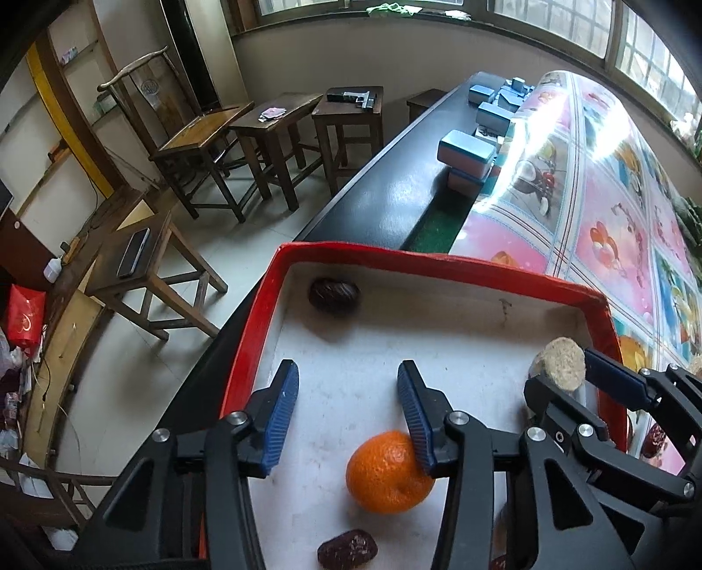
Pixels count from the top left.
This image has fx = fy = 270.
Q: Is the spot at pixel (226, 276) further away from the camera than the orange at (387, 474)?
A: Yes
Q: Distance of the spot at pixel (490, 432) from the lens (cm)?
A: It's roughly 7.1 cm from the lens.
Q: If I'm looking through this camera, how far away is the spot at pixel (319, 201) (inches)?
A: Its depth is about 48.9 in.
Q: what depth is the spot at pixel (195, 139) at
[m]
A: Maybe 0.874 m.
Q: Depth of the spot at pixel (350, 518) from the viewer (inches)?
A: 3.7 in.
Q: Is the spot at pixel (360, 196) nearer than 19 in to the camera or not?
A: Yes
